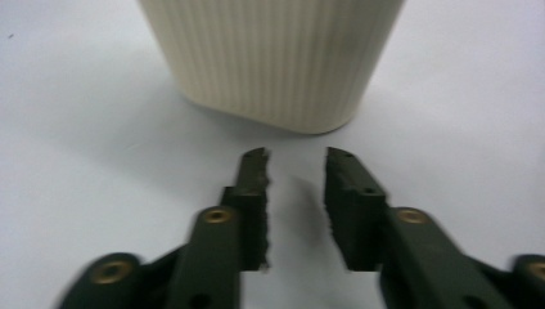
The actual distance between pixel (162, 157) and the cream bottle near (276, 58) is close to 71 millimeters.
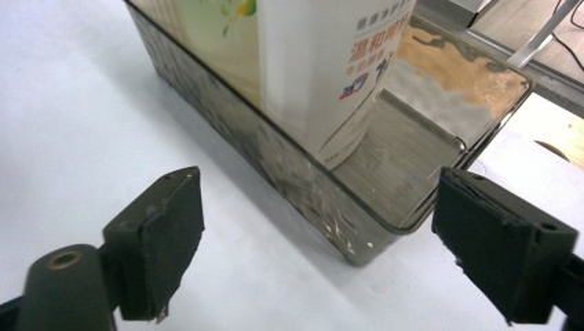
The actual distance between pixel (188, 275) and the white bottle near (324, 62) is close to 154 millimeters.
